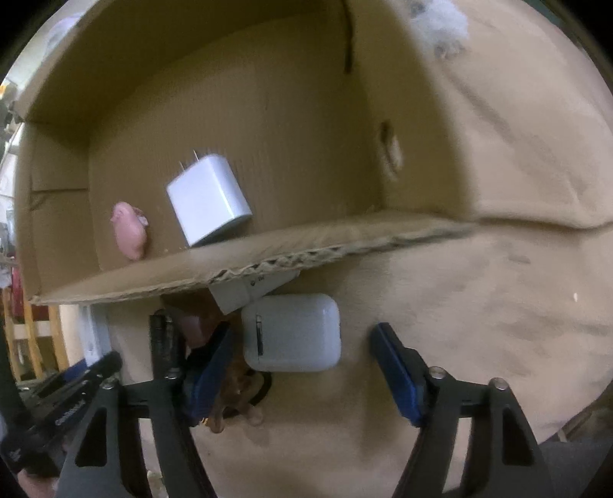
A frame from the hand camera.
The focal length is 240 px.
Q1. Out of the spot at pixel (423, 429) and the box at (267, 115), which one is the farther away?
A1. the box at (267, 115)

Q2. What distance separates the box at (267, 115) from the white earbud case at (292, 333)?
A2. 5.2 inches

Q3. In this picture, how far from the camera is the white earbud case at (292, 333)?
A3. 4.3 inches

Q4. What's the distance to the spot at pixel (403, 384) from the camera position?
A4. 2.9 inches

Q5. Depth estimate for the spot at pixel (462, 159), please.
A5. 1.3 inches

